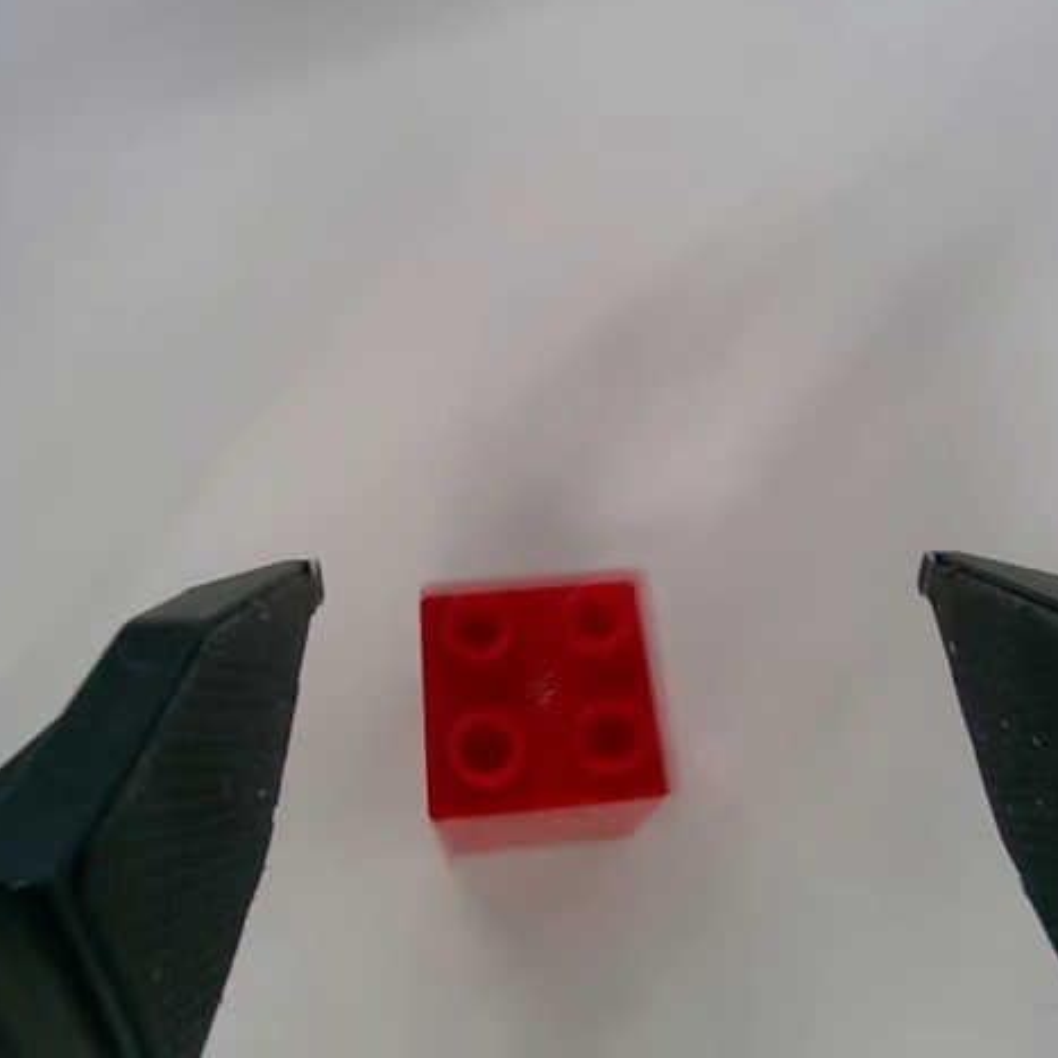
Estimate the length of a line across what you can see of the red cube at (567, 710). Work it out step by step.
Physical span ~ 3.1 cm
Opposite edges: (427, 720), (655, 704)
Apparent span = sqrt((655 - 427)**2 + (720 - 704)**2) = 229 px
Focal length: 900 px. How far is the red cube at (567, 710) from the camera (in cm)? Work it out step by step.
Distance = focal length * physical span / apparent span = 900 * 3.1 / 229 = 12.2 cm
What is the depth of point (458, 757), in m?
0.12
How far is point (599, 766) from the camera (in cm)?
11.6
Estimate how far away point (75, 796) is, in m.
0.06
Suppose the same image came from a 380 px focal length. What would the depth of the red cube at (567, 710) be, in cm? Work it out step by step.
Distance = focal length * physical span / apparent span = 380 * 3.1 / 229 = 5.1 cm
